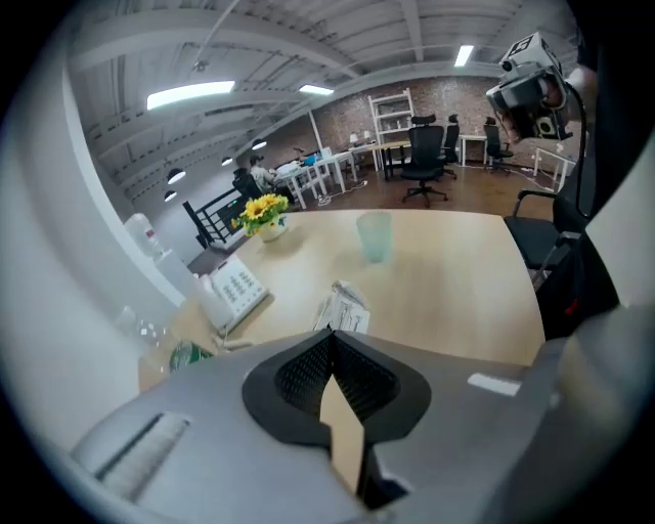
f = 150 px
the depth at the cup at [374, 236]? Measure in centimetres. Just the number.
33.6
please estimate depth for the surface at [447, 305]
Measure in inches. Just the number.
9.3
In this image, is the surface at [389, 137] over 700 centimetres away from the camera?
No
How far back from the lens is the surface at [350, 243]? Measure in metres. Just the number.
0.462
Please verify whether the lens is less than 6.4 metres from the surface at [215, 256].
Yes
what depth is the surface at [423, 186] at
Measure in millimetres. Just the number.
1958
